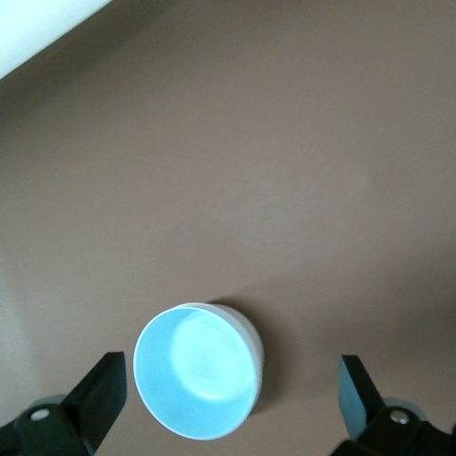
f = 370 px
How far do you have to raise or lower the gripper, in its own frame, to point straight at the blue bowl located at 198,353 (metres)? down: 0.088 metres
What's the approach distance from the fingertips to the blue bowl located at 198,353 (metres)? 0.195 metres
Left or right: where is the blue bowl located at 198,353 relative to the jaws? left
